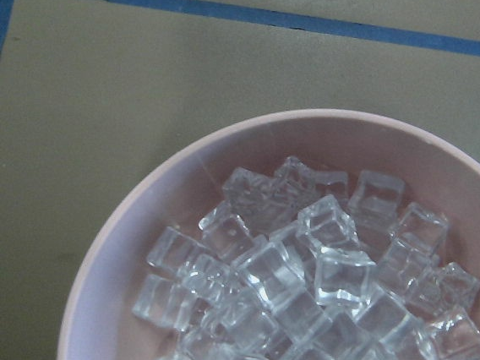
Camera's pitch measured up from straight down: 5 deg
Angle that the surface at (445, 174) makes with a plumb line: 12 deg
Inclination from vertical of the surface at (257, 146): 12 deg
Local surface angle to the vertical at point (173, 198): 12 deg
